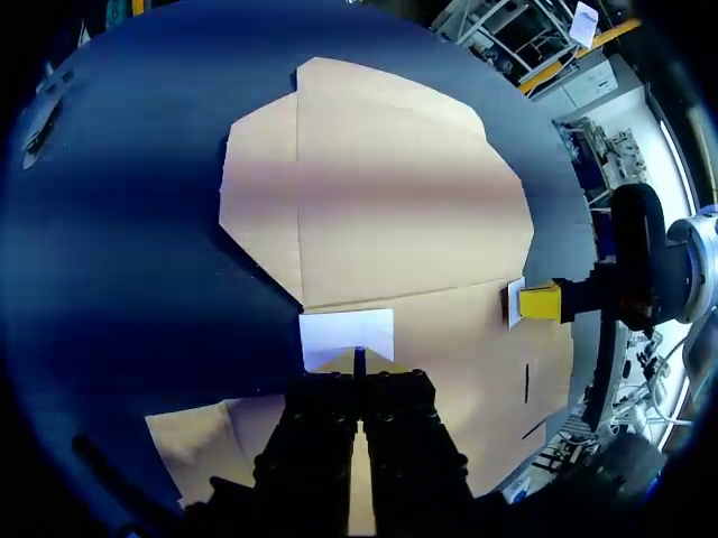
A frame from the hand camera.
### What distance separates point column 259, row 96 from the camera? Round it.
4 inches.

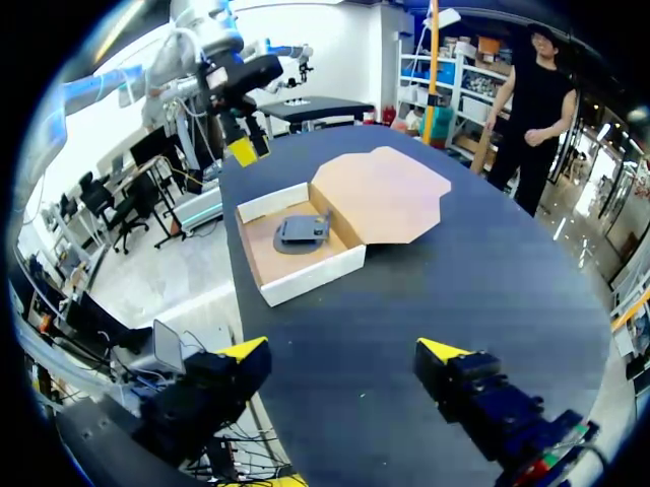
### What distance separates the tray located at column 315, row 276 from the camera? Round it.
10 inches.

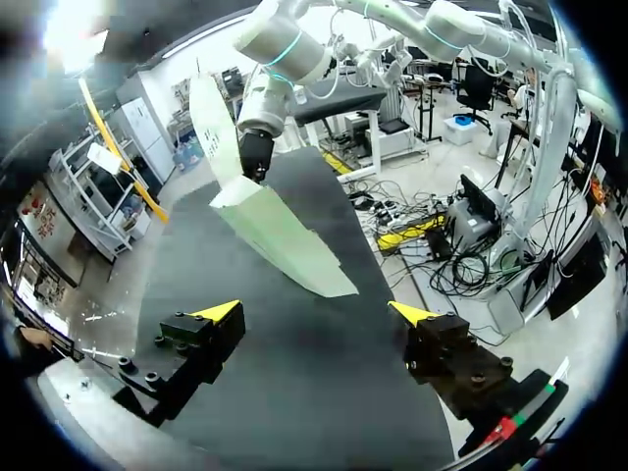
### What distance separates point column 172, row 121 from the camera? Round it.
131 inches.

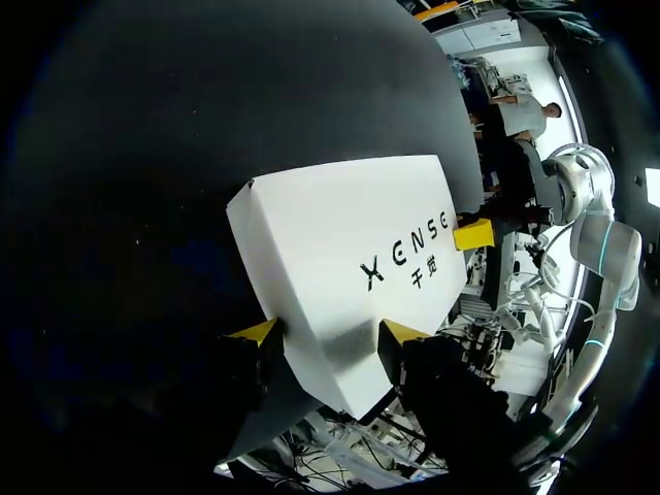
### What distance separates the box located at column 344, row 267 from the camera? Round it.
4 inches.

